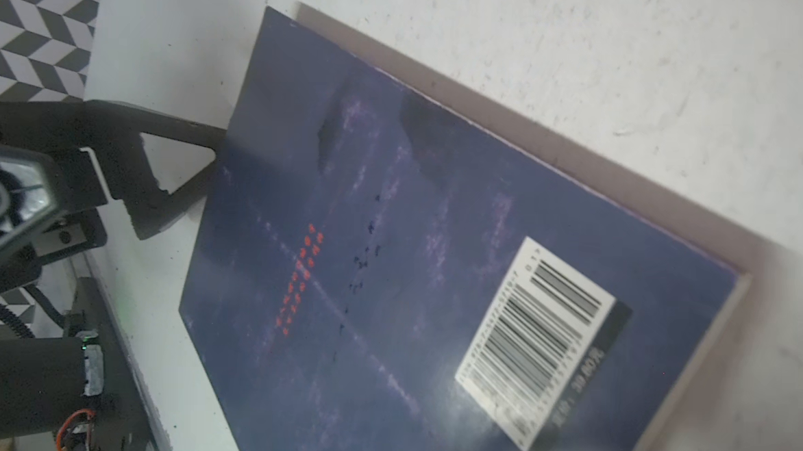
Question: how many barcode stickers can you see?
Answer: Just one

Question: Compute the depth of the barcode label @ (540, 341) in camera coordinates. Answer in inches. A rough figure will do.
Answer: about 4in

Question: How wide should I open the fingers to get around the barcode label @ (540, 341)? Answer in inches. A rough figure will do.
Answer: about 1in

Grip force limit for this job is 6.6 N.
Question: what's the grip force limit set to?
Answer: 6.6 N

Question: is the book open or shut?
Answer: Shut

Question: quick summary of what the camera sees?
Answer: A dark blue-purple book lies on a white surface with its barcode side up, next to a black gripper at the left edge.

